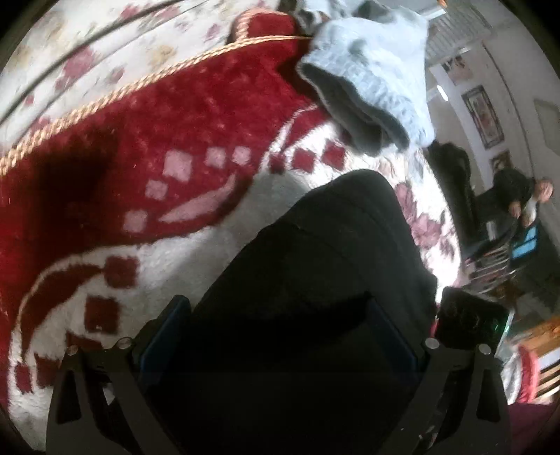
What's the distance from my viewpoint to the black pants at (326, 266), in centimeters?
In this image, the depth of the black pants at (326, 266) is roughly 10.8 centimeters.

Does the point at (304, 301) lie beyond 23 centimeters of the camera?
No

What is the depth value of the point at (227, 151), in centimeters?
The estimated depth of the point at (227, 151) from the camera is 15.8 centimeters.

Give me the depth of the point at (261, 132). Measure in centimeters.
The camera is separated from the point at (261, 132) by 17.1 centimeters.

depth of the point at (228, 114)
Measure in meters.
The distance between the lens and the point at (228, 114) is 0.163 meters.

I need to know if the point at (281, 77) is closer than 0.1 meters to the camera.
No

